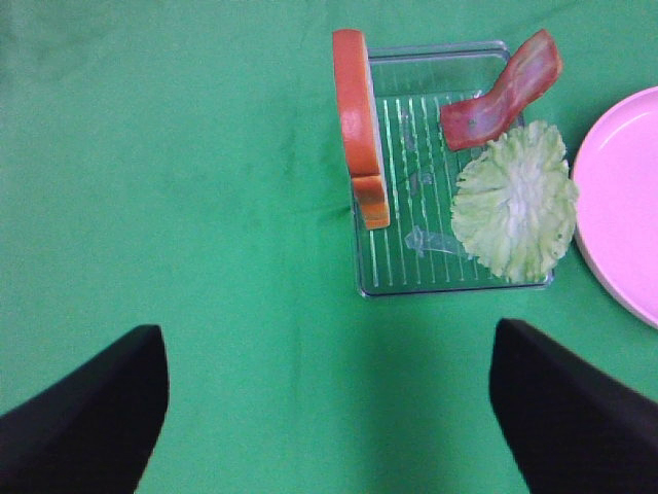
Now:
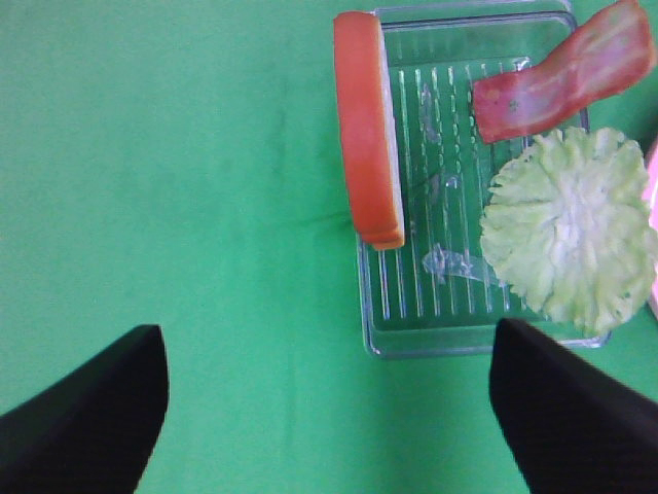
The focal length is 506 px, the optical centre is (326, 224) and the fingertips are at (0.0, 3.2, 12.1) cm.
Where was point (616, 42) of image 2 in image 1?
[535, 61]
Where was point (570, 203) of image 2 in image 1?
[517, 185]
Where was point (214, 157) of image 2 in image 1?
[238, 162]
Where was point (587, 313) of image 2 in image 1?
[535, 264]
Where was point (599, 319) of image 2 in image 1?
[544, 264]
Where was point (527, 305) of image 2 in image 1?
[492, 272]
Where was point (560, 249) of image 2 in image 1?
[513, 223]
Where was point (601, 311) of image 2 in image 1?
[544, 257]
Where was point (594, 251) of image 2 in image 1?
[536, 214]
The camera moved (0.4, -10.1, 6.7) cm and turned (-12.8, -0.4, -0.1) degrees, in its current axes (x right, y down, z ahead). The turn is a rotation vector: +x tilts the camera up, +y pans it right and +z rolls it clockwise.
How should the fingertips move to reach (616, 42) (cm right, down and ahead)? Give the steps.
Same point in image 1: (535, 61)
Lens distortion: small
Corrected for the turn = (535, 61) rotated by (12.8, 0.4, 0.1) degrees = (562, -76)
Disparity in y = -76 − 42 = -118 px
Pixels from centre = -76 − 224 = -300 px
Depth = (focal length × move down − pixels from centre × move ahead) ÷ disparity = (506 × (-10.1) − (-300) × 6.7) ÷ (-118) = (-5110.6 − (-2010)) ÷ (-118) = -3100.6 ÷ (-118) = 26.3 cm
Right of the camera ≈ 14.9 cm
Down from the camera ≈ -9.3 cm
From the fingertips = (right, down, depth) − fingertips = (14.9, -9.3, 26.3) − (0.0, 3.2, 12.1) = (14.9, -12.5, 14.2) cm
Between the fingers? no
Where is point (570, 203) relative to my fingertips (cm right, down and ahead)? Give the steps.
Same point in image 1: (517, 185)
Lens distortion: small
Corrected for the turn = (517, 185) rotated by (12.8, 0.4, 0.1) degrees = (530, 67)
Disparity in y = 67 − 203 = -136 px
Pixels from centre = 67 − 224 = -157 px
Depth = (focal length × move down − pixels from centre × move ahead) ÷ disparity = (506 × (-10.1) − (-157) × 6.7) ÷ (-136) = (-5110.6 − (-1051.9)) ÷ (-136) = -4058.7 ÷ (-136) = 29.8 cm
Right of the camera ≈ 14.2 cm
Down from the camera ≈ -1.2 cm
From the fingertips = (right, down, depth) − fingertips = (14.2, -1.2, 29.8) − (0.0, 3.2, 12.1) = (14.2, -4.4, 17.7) cm
Between the fingers? no
